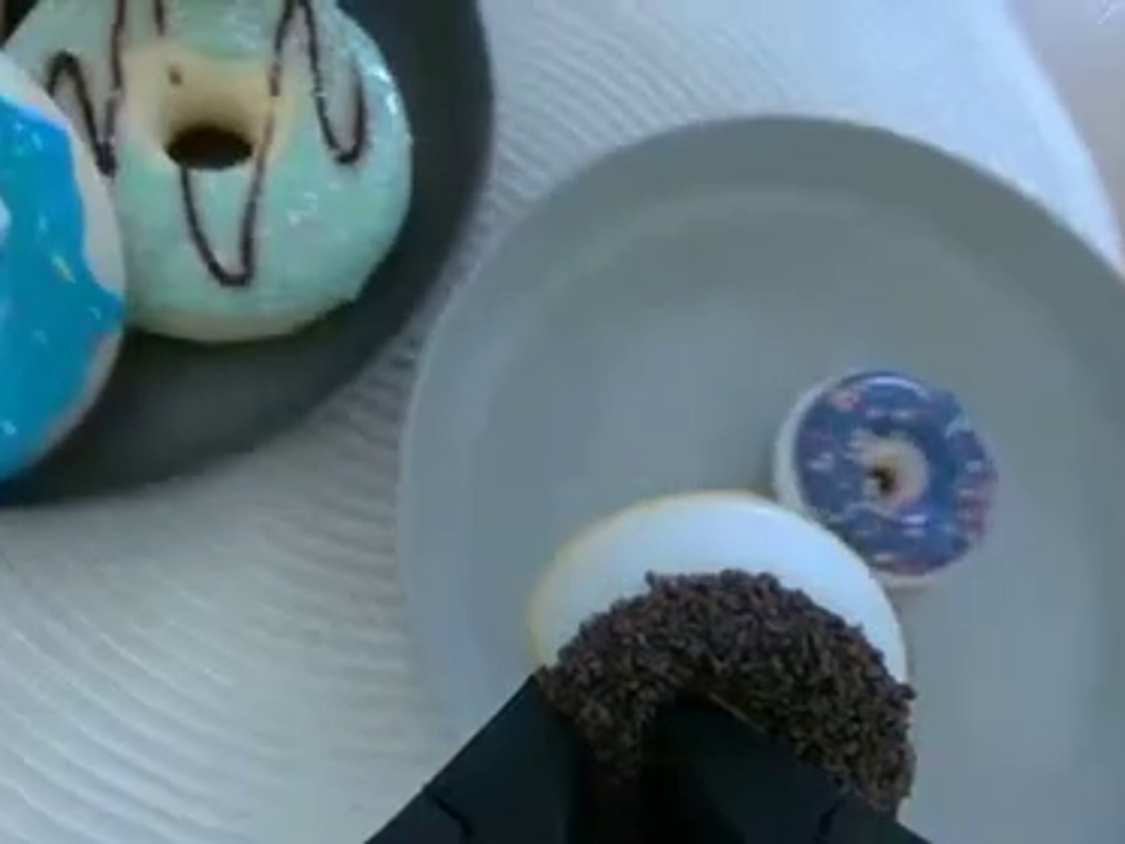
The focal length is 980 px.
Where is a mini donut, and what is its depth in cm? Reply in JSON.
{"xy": [885, 468], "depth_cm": 20.8}
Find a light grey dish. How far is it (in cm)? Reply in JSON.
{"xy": [770, 254], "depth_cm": 23.7}
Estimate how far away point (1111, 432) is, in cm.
23.8
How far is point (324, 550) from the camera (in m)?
0.203
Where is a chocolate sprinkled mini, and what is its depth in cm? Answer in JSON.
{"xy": [731, 637], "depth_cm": 9.1}
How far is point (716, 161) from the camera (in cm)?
22.9
